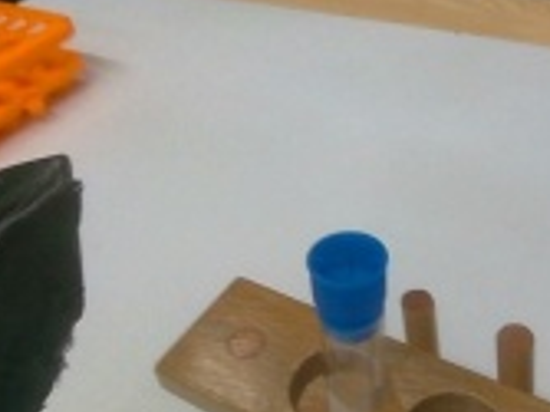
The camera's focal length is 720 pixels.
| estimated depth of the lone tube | 14.4 centimetres |
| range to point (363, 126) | 38.7 centimetres |
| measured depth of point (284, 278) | 31.7 centimetres |
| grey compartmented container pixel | not found |
